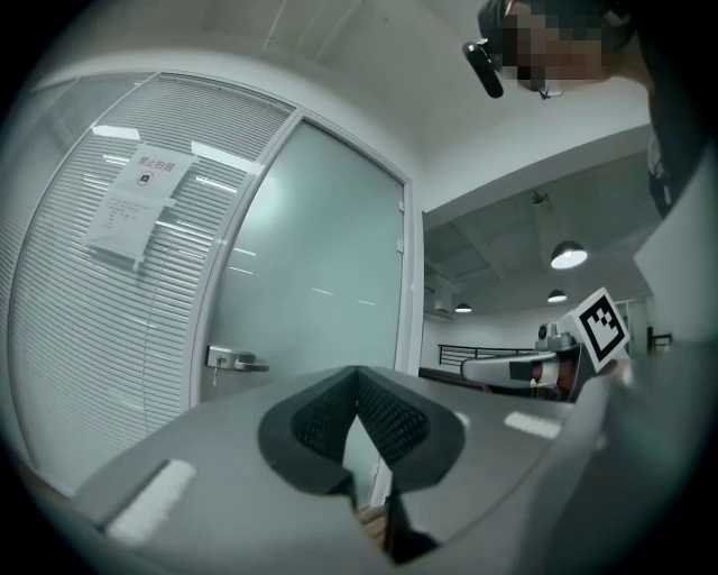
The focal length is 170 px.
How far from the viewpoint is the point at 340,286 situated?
2.350ft

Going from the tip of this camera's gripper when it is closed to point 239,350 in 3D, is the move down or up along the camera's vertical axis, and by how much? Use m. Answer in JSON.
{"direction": "down", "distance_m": 0.159}

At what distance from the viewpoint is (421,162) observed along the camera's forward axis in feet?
4.36

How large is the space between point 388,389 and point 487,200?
4.398 ft

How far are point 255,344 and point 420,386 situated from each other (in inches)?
23.08

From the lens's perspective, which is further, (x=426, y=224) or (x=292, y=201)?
(x=426, y=224)

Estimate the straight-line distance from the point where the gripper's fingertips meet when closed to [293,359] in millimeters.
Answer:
552

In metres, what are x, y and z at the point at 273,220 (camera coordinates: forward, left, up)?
(0.590, 0.329, 0.252)

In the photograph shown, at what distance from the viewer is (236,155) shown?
48.8 centimetres

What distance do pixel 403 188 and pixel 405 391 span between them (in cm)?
135.0

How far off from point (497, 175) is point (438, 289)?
3.39m

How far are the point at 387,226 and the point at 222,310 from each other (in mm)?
894

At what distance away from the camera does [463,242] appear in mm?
3258

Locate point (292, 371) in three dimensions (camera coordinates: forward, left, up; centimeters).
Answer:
(54.8, 23.7, -30.8)

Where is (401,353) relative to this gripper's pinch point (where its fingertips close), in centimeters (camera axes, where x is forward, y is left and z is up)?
(72.3, -21.5, -29.9)

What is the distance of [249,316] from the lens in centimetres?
50.1

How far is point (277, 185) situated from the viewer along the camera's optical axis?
2.012ft

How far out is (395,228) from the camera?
989 millimetres

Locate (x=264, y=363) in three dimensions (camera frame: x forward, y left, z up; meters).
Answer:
(0.500, 0.318, -0.263)

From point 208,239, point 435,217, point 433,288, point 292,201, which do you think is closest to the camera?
point 208,239

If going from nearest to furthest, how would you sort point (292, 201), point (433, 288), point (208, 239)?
point (208, 239)
point (292, 201)
point (433, 288)

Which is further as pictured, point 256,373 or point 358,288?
point 358,288

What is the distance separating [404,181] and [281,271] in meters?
1.08

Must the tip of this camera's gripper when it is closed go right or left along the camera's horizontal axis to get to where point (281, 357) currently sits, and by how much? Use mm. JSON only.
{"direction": "left", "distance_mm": 278}

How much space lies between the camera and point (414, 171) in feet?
3.95

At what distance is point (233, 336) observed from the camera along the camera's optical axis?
46.3 centimetres

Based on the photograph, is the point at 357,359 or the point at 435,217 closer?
the point at 357,359
